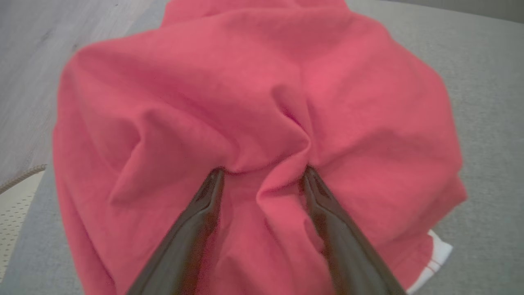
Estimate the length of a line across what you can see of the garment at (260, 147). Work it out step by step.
True size ≈ 18.7 cm
Opposite edges: (53, 147), (458, 147)
Apparent size = 458 - 53 = 405 px
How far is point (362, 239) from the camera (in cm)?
6.4
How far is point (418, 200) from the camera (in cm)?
8.1
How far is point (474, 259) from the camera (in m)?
0.11
